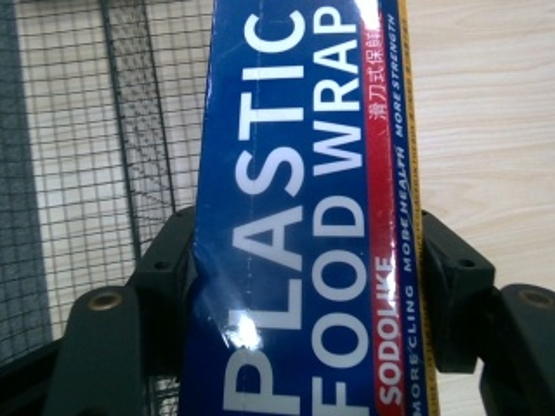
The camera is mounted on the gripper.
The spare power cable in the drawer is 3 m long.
Operator: Next: depth of the spot at pixel (467, 23) minus depth of the plastic food wrap box at (302, 215). Round it. Answer in a sentence.
Robot: Relative to the camera, the spot at pixel (467, 23) is deeper than the plastic food wrap box at (302, 215) by 29 cm.
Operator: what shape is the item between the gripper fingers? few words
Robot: long rectangular box
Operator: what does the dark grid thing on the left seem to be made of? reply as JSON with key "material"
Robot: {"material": "metal wire mesh"}
Operator: Find the depth of the spot at pixel (410, 352). Round it. Answer in a sentence.
Robot: Relative to the camera, the spot at pixel (410, 352) sits at a depth of 7 cm.
Operator: How long would a straight line from the spot at pixel (410, 352) to the plastic food wrap box at (302, 215) be? Round it. Answer in a sentence.
Robot: The Euclidean distance from the spot at pixel (410, 352) to the plastic food wrap box at (302, 215) measures 3 cm.
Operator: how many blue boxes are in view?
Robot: one
Operator: Depth difference? the spot at pixel (176, 189) vs. the spot at pixel (366, 354). Round it. Answer in a sentence.
Robot: The depth of the spot at pixel (176, 189) minus the depth of the spot at pixel (366, 354) comes out to 26 cm.
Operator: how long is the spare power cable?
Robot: 3 m
